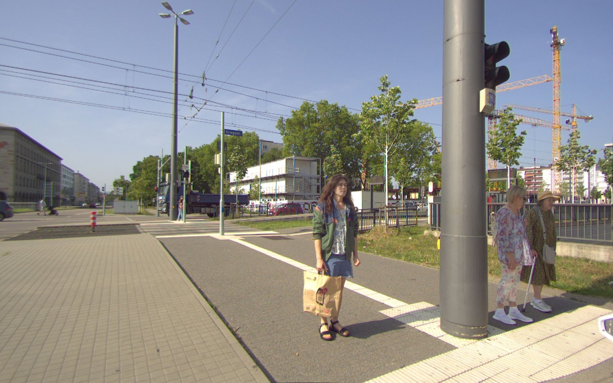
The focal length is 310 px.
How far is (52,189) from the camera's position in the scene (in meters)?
65.7

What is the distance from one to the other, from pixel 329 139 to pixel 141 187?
3259 cm

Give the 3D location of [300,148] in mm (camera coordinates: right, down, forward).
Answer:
(-1845, -9649, 69410)

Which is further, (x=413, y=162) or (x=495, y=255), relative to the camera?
(x=413, y=162)

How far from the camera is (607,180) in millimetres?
28937

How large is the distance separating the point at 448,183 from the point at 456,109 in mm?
776

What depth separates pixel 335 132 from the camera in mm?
66511

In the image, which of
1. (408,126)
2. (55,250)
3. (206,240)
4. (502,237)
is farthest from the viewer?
(408,126)

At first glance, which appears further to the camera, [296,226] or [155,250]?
[296,226]

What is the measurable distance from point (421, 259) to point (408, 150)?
61323 mm

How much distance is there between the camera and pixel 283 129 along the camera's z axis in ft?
227

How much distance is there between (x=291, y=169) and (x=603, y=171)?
37.4m

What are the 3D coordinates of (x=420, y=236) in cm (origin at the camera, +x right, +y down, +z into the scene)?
(407, 152, 1151)

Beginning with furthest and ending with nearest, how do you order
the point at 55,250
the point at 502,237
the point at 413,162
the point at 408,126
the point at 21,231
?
the point at 413,162
the point at 21,231
the point at 408,126
the point at 55,250
the point at 502,237

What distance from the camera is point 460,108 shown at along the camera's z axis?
3.39m

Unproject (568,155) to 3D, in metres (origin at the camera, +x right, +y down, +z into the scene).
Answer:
(19.36, -2.77, 23.42)

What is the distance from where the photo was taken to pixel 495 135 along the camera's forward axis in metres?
17.9

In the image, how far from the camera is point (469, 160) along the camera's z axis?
3.38 meters

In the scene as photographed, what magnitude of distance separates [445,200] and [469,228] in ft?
1.23

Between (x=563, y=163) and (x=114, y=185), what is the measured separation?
78.3m

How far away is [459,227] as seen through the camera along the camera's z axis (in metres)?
3.36

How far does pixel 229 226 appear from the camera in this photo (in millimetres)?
16495

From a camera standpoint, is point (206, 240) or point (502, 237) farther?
point (206, 240)
